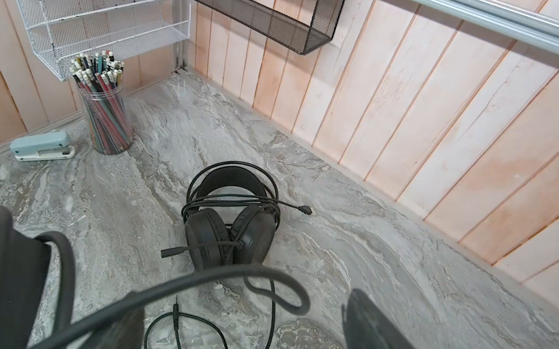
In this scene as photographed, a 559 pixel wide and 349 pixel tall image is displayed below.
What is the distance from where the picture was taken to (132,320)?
0.252ft

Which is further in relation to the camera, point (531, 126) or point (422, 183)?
point (422, 183)

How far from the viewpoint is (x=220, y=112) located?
741mm

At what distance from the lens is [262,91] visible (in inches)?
30.47

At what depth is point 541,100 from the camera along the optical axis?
1.603 ft

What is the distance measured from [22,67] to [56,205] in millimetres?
306

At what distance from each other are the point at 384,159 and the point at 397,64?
0.654 ft

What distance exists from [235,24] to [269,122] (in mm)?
258

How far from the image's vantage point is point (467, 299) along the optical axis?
57.7 centimetres

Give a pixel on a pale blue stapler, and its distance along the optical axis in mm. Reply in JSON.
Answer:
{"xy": [41, 146], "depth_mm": 509}

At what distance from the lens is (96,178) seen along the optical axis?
53.9 centimetres

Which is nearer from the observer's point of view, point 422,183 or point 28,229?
point 28,229

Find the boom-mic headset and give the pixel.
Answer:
(230, 227)

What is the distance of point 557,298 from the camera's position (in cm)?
62.9

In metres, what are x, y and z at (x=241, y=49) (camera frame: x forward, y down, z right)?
(0.742, -0.317, -0.106)

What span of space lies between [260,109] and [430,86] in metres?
0.415

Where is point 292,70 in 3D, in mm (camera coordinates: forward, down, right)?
(694, -239, 27)

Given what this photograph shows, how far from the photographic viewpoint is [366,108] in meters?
0.642

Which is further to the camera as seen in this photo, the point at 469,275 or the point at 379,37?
the point at 469,275
